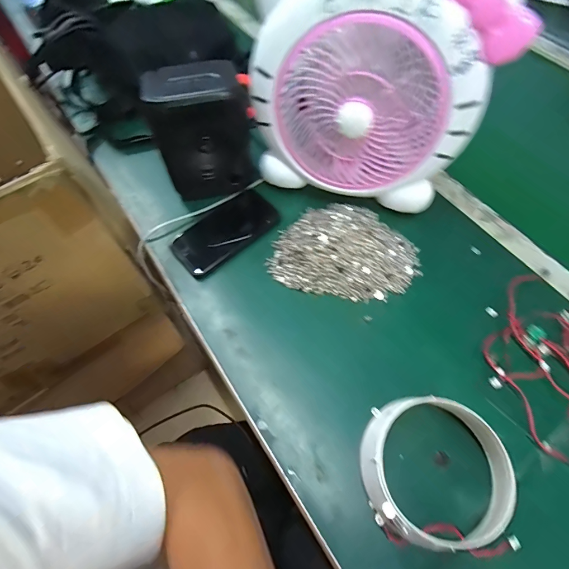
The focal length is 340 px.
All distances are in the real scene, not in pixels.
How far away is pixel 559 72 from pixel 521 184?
292mm

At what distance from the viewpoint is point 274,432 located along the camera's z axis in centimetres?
35.7

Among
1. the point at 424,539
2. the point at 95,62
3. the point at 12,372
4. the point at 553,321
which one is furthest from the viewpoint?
the point at 95,62

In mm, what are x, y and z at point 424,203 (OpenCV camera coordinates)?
(193, -112, 471)

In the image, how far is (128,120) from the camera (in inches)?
21.46

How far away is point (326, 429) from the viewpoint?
357mm

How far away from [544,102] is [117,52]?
3.467 ft

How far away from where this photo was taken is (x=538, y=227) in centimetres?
104.5

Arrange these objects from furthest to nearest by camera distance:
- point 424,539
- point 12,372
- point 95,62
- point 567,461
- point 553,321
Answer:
1. point 95,62
2. point 12,372
3. point 553,321
4. point 567,461
5. point 424,539

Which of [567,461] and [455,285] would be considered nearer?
[567,461]

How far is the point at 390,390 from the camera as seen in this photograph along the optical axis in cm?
37.0

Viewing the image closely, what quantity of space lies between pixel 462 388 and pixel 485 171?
97.4 cm

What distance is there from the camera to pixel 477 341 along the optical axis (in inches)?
15.50

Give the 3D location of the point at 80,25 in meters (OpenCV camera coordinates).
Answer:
(-0.298, -0.378, 0.501)

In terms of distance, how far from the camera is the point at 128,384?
72.8cm

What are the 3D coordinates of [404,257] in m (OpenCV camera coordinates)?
(0.158, -0.035, 0.448)

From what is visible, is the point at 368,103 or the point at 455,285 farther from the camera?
the point at 455,285

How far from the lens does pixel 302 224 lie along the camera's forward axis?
0.469 m

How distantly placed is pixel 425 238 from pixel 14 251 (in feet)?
1.616

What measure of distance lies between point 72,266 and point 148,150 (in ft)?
0.736

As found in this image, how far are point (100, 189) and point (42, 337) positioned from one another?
0.230 metres

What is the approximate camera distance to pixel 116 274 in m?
0.483
